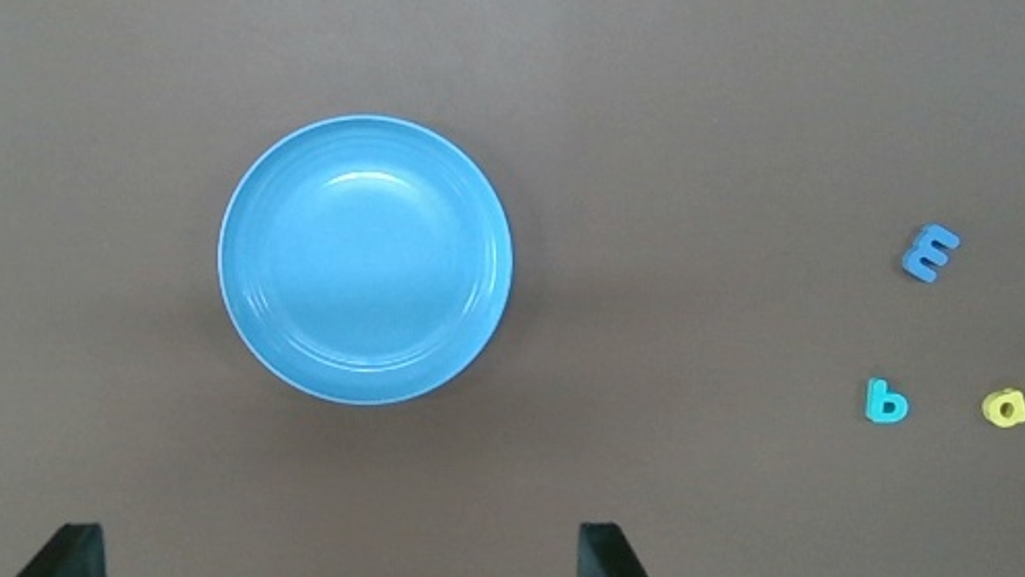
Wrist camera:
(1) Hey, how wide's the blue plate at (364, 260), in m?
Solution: 0.197
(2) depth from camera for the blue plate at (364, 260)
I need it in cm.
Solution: 55.8
